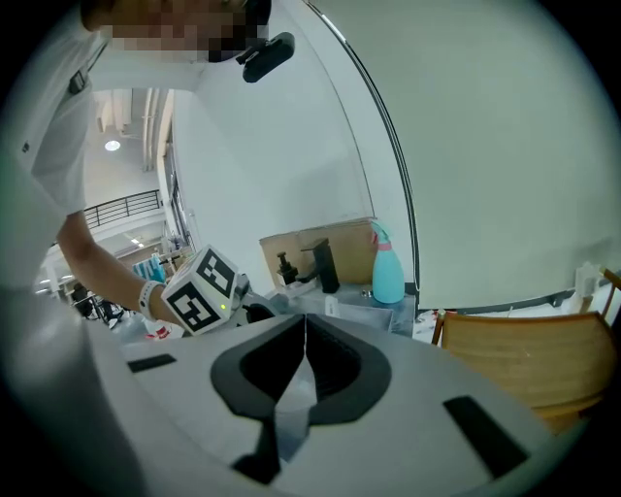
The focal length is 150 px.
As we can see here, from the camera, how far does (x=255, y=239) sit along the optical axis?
808mm

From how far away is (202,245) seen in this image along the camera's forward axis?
150.7 centimetres

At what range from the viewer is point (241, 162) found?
0.694 metres

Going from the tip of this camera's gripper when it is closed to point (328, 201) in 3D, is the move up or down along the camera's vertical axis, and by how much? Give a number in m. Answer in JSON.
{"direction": "up", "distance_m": 0.207}

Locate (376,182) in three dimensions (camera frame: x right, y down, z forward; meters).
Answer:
(0.187, -0.177, 0.375)

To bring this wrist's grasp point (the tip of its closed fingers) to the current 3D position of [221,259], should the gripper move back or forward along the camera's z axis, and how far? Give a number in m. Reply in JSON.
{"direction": "forward", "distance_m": 0.073}

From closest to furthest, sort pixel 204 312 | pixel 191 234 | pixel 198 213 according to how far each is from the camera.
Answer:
pixel 204 312 < pixel 198 213 < pixel 191 234

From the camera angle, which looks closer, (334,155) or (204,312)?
(204,312)

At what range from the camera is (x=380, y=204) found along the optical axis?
387 mm

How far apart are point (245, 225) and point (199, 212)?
91.3cm

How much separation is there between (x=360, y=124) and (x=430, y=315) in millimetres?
911

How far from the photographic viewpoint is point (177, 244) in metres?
2.950

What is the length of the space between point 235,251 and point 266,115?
2.888 feet

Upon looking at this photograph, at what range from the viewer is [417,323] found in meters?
0.609

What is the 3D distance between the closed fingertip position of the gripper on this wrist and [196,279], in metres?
0.110

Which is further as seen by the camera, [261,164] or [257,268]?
[257,268]

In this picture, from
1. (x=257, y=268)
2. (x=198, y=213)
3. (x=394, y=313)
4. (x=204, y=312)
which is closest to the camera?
(x=204, y=312)

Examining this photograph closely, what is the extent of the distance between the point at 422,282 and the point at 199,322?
0.787 metres

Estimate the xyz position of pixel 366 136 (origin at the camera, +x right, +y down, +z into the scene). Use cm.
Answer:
(15.8, -30.9, 34.4)

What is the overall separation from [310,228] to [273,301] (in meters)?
0.312

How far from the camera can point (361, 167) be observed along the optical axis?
1.291 ft

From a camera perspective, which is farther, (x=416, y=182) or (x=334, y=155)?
(x=416, y=182)

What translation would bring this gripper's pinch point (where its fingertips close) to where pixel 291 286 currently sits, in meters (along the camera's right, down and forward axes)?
(-0.061, 0.095, 0.403)

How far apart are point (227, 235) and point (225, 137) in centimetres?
67.5

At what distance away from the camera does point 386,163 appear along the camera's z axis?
34.1cm

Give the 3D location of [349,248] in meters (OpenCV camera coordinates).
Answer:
(0.128, 0.012, 0.469)

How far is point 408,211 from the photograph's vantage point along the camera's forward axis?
1.150 feet
